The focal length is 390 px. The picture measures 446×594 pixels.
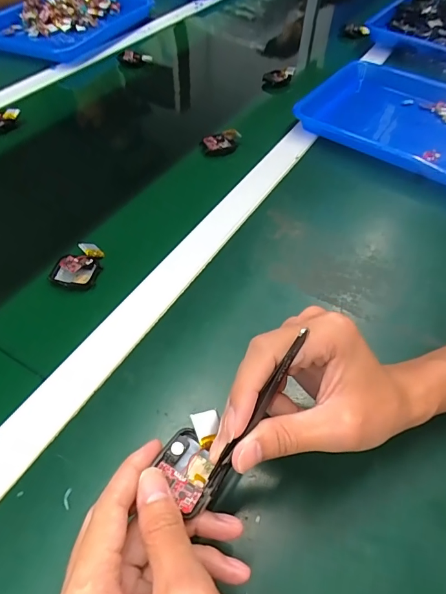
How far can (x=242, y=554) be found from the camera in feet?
0.837

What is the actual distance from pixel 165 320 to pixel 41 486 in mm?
160

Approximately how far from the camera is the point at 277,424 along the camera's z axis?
0.709ft

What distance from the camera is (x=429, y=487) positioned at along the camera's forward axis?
0.933 ft

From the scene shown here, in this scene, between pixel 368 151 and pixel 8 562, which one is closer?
pixel 8 562

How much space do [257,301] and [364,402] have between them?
179mm

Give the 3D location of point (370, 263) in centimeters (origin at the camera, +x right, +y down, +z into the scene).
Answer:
(15.7, -3.6, 41.8)

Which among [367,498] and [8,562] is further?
[367,498]

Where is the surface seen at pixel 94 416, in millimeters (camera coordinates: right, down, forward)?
(-99, 93, 303)

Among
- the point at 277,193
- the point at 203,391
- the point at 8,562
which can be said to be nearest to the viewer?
the point at 8,562

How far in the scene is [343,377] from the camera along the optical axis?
225mm

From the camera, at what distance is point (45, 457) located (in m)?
0.285

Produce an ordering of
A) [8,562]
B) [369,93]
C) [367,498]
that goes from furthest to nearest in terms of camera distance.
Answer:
[369,93], [367,498], [8,562]

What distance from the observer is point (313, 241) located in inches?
17.19

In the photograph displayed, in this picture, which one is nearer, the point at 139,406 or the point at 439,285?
the point at 139,406

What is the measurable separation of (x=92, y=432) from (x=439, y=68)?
2.794 feet

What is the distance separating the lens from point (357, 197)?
498mm

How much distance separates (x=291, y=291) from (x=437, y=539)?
22.5cm

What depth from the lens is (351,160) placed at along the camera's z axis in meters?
0.546

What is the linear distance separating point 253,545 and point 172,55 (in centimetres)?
219.2

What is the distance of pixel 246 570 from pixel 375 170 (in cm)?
49.9

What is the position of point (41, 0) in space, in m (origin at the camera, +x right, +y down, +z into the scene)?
(-0.380, -0.621, 0.820)

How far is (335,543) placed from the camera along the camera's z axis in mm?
260
